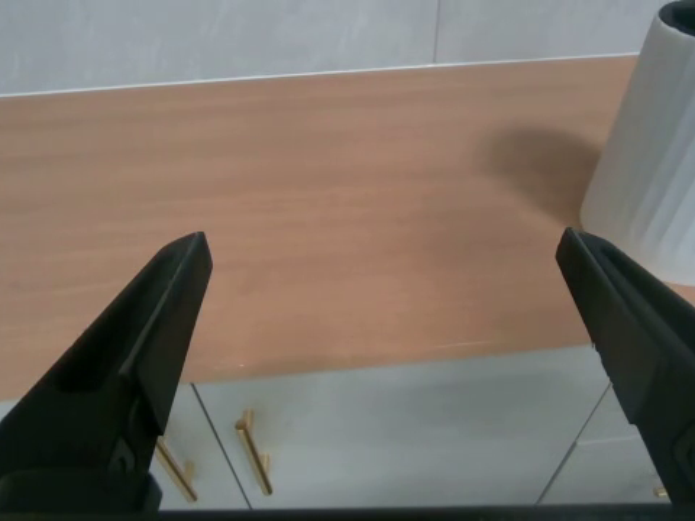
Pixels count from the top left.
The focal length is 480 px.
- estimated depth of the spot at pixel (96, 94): 773 millimeters
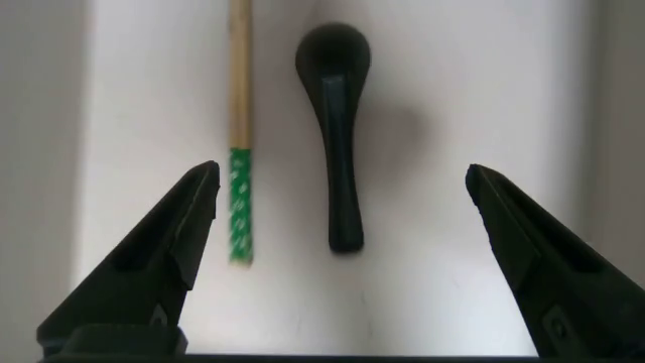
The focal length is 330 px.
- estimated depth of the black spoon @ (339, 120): 193 millimeters
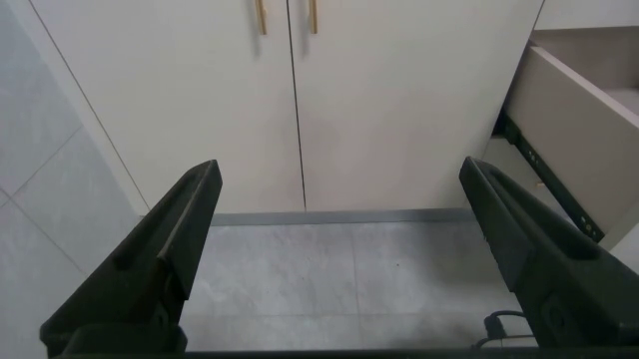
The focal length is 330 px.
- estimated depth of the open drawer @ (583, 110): 478 millimeters
